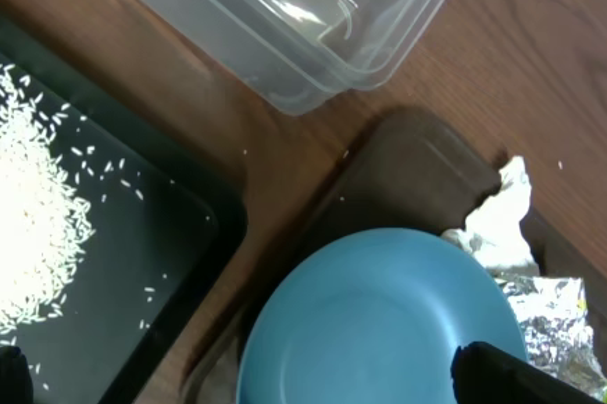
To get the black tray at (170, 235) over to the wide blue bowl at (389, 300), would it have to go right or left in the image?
right
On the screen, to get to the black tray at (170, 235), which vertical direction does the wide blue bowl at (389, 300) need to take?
up
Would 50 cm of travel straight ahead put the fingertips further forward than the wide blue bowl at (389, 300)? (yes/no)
yes
